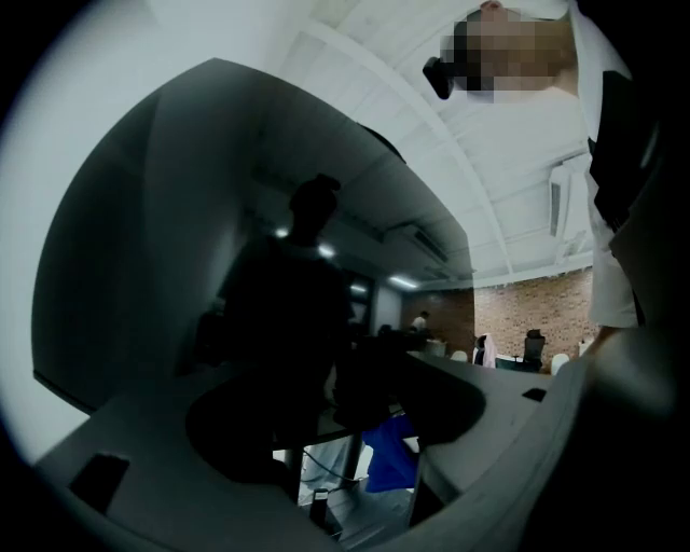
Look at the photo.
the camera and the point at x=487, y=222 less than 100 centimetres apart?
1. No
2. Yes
1. No
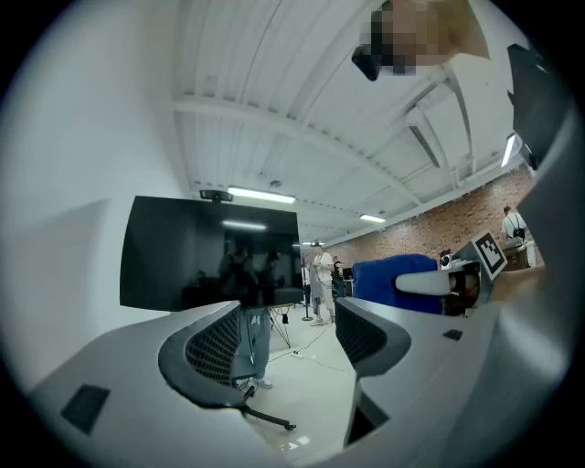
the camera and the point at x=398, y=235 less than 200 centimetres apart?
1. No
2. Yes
1. No
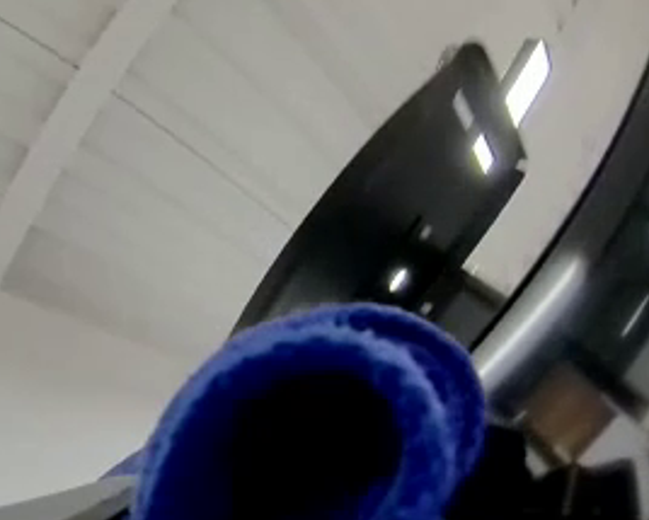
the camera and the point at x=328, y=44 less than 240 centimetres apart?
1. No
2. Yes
2. Yes
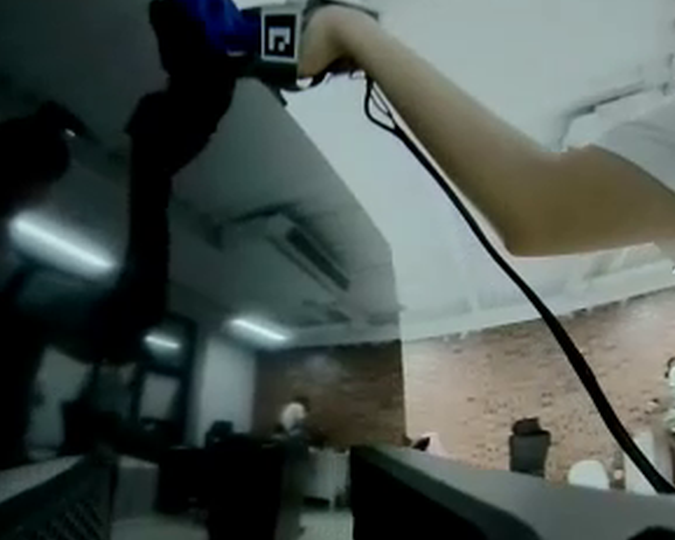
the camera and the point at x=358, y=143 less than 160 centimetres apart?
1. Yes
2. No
2. No
